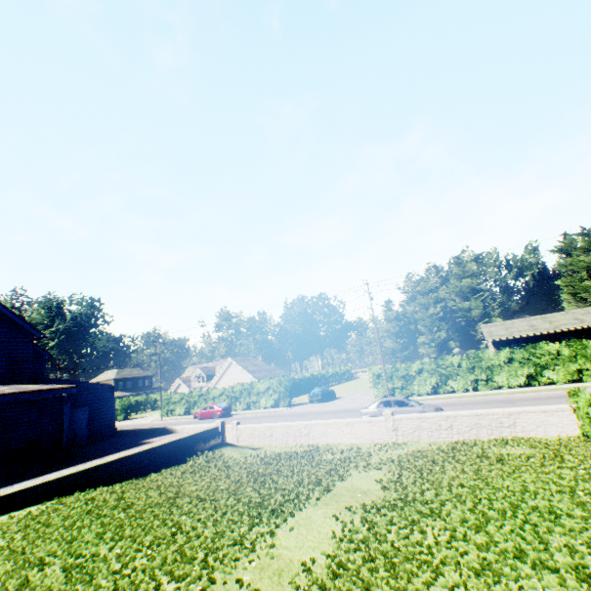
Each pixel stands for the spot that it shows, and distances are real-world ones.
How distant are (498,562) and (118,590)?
5541mm

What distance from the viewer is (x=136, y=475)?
13079 millimetres

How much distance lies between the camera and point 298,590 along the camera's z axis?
13.8 ft

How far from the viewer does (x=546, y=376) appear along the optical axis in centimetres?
2519

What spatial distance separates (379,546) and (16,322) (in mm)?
23023

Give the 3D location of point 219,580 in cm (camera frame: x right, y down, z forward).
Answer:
(-111, 420, 457)

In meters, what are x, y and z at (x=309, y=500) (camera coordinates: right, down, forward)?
(0.34, 4.96, 7.46)

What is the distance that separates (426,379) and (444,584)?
28310 mm

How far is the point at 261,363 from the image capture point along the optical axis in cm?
5760

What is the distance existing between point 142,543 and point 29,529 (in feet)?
12.6

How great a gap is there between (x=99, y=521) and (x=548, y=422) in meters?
16.0

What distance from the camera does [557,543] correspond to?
179 inches

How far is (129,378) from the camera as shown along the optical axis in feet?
249

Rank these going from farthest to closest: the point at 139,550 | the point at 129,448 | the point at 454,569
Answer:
the point at 129,448
the point at 139,550
the point at 454,569

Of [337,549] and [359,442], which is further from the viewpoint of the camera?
[359,442]

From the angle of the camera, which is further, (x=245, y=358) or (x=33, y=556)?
(x=245, y=358)

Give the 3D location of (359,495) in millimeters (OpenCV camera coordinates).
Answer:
(1599, 4971, 7635)

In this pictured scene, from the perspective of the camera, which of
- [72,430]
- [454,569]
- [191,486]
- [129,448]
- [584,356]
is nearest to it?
[454,569]

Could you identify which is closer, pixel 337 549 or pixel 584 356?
pixel 337 549

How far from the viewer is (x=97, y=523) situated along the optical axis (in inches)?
292

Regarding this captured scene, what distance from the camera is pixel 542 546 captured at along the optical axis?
437 centimetres

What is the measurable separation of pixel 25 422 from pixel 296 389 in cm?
3934

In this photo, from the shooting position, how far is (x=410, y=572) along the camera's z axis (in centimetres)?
421
